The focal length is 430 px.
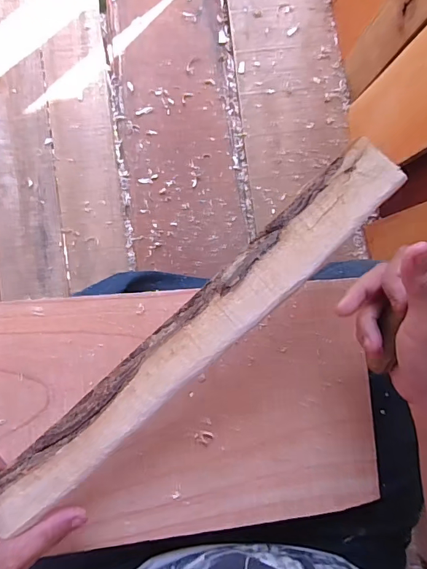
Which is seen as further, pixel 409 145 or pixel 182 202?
pixel 182 202

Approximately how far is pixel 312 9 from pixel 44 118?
415 millimetres

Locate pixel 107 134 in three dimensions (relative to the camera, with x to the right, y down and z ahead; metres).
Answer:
(-0.149, -0.211, 0.592)

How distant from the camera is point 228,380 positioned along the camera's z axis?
0.372 m

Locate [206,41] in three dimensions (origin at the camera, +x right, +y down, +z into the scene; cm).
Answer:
(-1.0, -34.9, 60.9)

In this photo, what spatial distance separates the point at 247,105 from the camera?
60.5 centimetres

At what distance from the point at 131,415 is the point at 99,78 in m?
0.497

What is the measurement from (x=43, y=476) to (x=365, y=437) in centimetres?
27.0

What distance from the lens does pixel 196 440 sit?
364 millimetres

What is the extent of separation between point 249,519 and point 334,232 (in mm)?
247

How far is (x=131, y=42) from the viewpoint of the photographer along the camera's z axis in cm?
60.5

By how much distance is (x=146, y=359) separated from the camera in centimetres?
29.1

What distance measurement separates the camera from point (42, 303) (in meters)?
0.351

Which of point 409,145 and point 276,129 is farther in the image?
point 276,129

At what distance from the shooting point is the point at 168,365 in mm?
289

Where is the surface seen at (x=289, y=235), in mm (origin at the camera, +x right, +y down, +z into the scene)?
(51, -33, 289)

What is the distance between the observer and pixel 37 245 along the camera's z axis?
582 millimetres

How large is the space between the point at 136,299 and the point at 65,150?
330mm

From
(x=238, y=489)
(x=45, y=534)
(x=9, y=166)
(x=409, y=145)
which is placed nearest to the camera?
(x=45, y=534)

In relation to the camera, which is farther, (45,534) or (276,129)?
(276,129)

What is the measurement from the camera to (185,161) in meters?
0.603

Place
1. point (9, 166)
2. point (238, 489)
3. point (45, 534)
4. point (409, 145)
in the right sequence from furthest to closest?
1. point (9, 166)
2. point (409, 145)
3. point (238, 489)
4. point (45, 534)

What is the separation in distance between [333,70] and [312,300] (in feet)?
1.314
